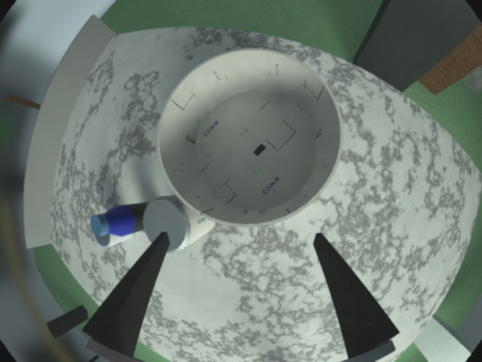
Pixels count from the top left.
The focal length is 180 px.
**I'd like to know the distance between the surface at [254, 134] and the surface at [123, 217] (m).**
0.243

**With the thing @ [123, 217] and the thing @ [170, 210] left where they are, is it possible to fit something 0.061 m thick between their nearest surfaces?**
no

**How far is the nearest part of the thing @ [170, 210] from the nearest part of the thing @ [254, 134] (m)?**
0.009

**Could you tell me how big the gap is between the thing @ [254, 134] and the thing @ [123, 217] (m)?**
0.097

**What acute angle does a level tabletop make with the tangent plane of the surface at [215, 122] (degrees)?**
0

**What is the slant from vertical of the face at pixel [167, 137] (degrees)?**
0

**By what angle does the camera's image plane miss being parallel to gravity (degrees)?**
80

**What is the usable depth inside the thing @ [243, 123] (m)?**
0.109

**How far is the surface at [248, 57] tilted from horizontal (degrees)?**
90

